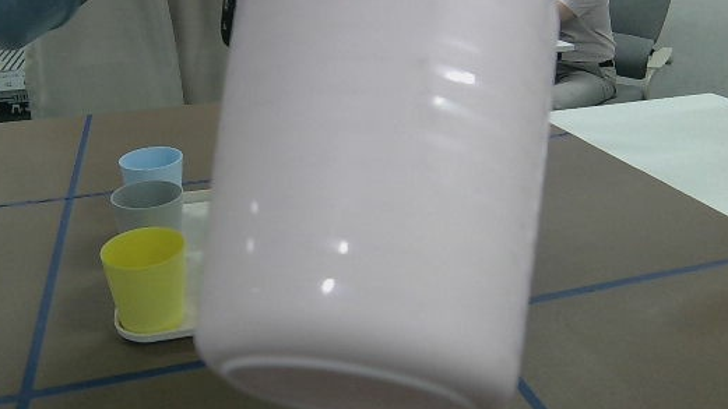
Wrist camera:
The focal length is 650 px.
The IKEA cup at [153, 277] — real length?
9.6 cm

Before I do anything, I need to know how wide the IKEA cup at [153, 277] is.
6.7 cm

